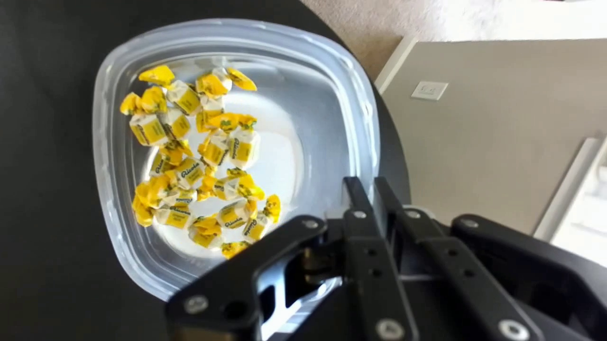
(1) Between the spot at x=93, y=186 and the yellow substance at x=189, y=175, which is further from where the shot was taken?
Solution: It would be the spot at x=93, y=186.
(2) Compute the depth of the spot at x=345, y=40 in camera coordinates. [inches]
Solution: Its depth is about 46.1 in.
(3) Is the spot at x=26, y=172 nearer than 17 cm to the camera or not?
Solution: no
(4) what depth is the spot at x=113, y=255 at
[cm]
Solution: The camera is 35.4 cm from the spot at x=113, y=255.
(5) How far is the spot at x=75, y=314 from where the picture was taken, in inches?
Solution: I'd estimate 13.5 in.
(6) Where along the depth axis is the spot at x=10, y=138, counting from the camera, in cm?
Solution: 28.0 cm, roughly.
